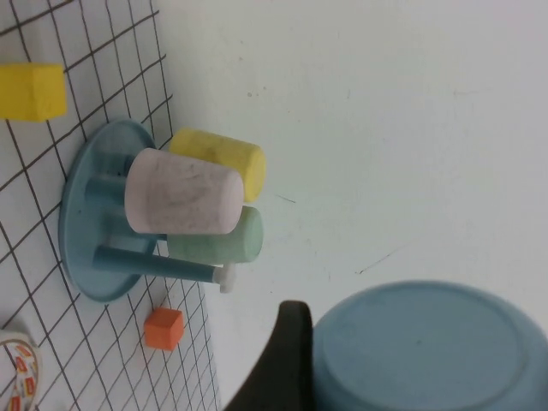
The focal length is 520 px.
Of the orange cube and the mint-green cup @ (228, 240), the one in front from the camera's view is the mint-green cup.
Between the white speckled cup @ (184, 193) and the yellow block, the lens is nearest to the yellow block.
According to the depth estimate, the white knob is 50.6 cm from the camera.
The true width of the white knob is 2.1 cm.
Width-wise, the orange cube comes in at 5.6 cm.
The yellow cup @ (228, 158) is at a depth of 52.4 cm.
